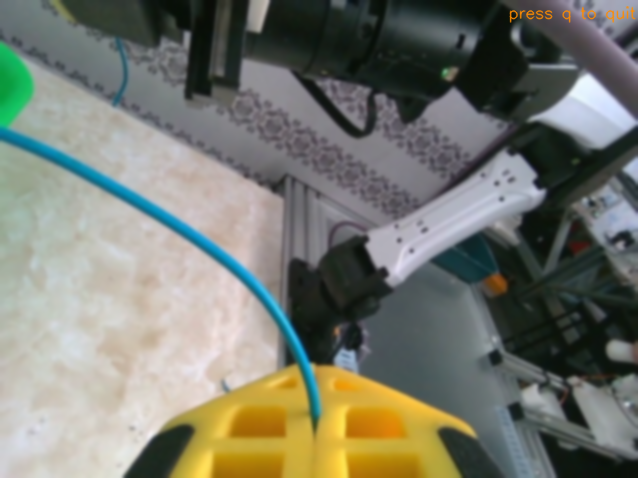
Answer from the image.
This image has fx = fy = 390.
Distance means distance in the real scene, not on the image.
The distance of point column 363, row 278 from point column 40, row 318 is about 32 cm.
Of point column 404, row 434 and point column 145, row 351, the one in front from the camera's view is point column 404, row 434.
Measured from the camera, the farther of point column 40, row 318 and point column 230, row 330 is point column 230, row 330.
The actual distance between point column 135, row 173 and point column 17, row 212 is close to 15 cm.
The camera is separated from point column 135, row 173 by 52 cm.
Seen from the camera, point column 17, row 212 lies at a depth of 39 cm.
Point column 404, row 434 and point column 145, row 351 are 37 cm apart.
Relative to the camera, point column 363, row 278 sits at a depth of 45 cm.
